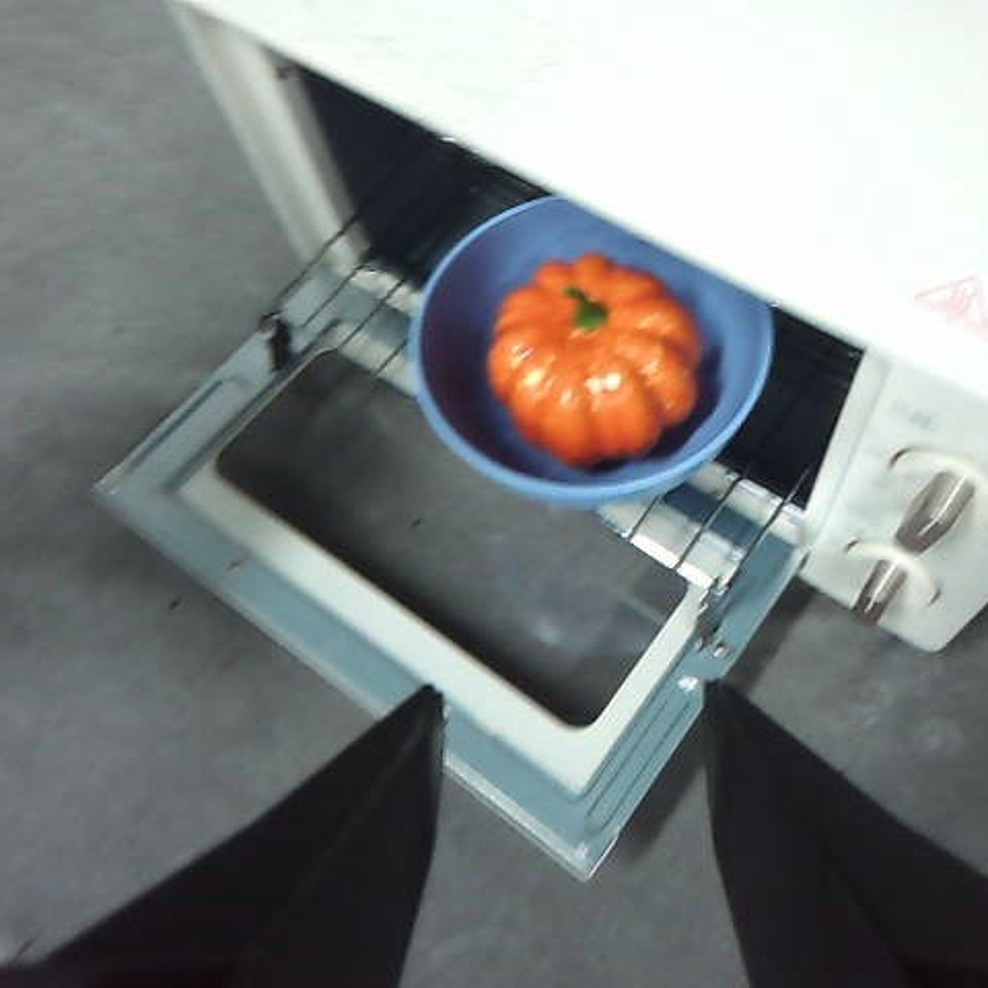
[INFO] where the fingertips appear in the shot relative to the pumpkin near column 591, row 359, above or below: below
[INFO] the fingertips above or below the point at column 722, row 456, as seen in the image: below
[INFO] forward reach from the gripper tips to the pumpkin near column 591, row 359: 0.229 m
